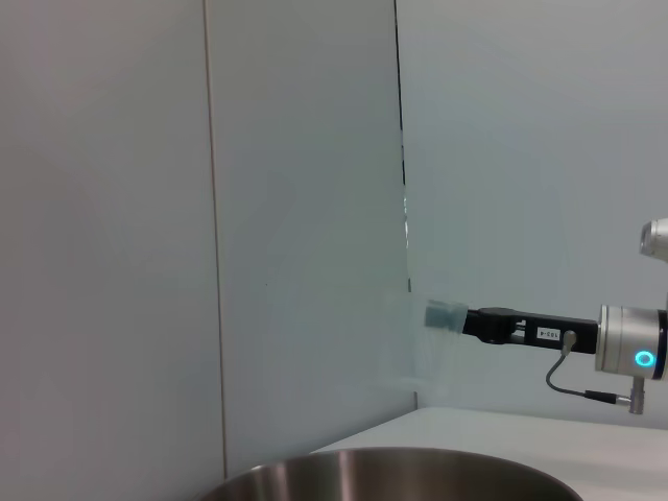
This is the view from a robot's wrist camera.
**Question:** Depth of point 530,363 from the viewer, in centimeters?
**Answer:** Around 87.3 cm.

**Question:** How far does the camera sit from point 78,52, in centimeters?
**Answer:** Point 78,52 sits about 57.3 cm away.

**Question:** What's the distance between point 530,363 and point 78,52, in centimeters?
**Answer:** Roughly 66.9 cm.

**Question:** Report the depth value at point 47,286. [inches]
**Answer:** 21.2 in, roughly.

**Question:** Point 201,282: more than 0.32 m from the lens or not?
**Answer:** Yes.

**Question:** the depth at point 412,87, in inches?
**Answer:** It's 39.3 in away.

